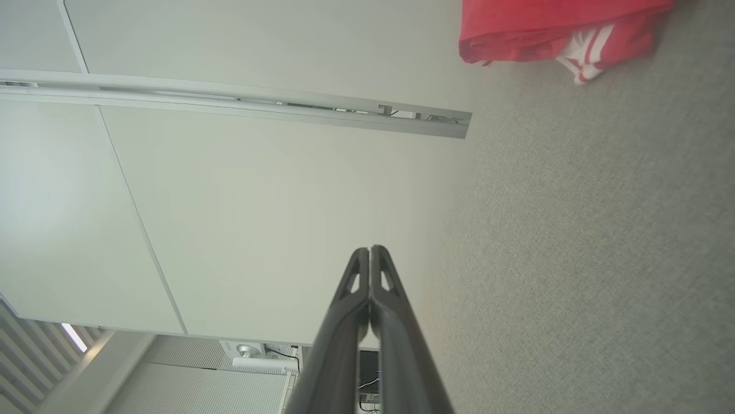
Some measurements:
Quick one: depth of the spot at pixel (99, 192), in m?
Around 0.682 meters.

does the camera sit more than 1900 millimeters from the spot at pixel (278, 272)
No.

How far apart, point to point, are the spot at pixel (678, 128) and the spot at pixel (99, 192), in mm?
Around 983 millimeters.

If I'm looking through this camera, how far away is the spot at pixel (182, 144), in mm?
Around 612 millimeters.

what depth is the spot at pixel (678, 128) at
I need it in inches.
Around 5.0 inches.

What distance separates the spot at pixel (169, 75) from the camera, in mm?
Around 542 millimeters.

